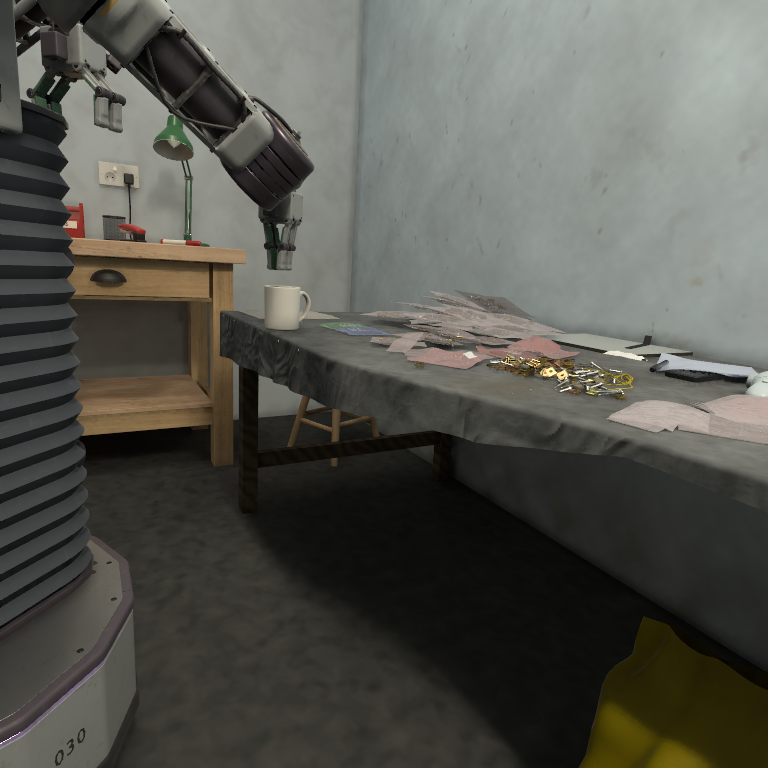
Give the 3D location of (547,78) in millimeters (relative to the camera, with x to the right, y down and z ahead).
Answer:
(470, -879, 1536)

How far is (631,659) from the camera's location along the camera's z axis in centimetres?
70.4

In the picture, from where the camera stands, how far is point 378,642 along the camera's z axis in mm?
1127

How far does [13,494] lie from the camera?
70.8 cm

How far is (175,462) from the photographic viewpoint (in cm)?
202.3

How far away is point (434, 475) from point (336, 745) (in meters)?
1.200

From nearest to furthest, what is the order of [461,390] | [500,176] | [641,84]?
1. [461,390]
2. [641,84]
3. [500,176]

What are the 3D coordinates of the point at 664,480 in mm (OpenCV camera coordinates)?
(676, 232, 1286)

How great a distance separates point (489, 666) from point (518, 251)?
117.1 cm

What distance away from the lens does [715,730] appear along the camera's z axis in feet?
1.898

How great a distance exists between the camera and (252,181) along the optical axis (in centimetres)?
73.7

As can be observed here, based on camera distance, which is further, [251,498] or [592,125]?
[251,498]

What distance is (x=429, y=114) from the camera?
2.054 meters

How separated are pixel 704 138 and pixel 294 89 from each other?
1830mm

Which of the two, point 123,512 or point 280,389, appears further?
point 280,389

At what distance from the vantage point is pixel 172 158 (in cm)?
196.5

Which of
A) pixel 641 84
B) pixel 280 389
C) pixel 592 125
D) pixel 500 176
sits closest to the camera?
pixel 641 84

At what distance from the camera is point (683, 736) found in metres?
0.594

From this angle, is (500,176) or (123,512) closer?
(123,512)

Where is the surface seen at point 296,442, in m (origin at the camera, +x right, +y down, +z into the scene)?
(-0.381, 0.255, 2.327)

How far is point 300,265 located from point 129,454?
1.150 metres

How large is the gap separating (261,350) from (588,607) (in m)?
0.991

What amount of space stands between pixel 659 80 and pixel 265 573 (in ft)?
4.977
